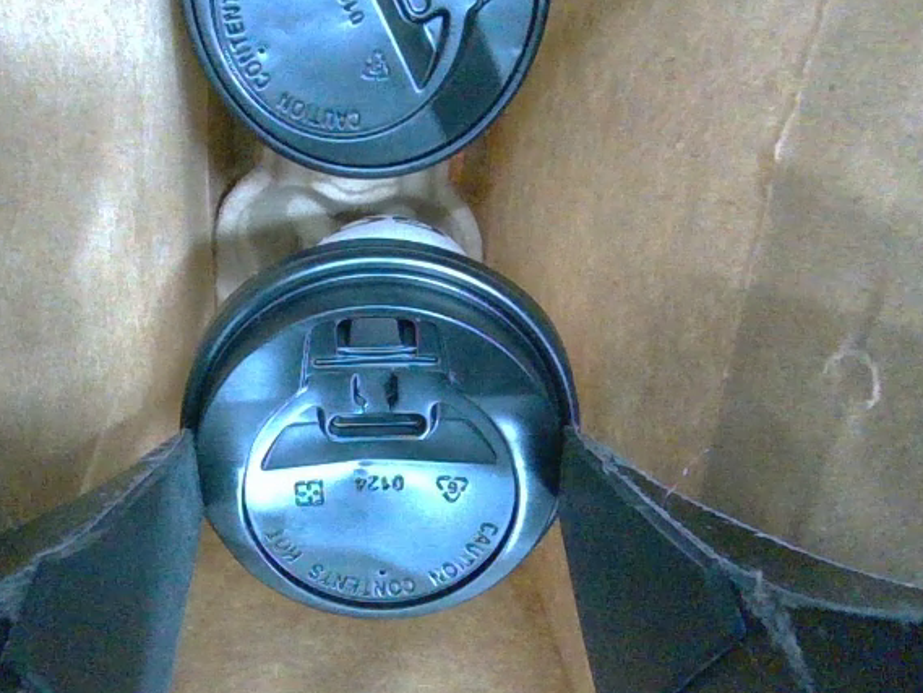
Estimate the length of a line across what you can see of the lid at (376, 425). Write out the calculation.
Actual size ≈ 8.2 cm
Edge pixels: (337, 610), (415, 244)
Size in pixels = √((415 − 337)² + (610 − 244)²) = 374 px
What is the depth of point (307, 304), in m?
0.136
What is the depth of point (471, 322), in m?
0.134
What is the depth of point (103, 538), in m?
0.093
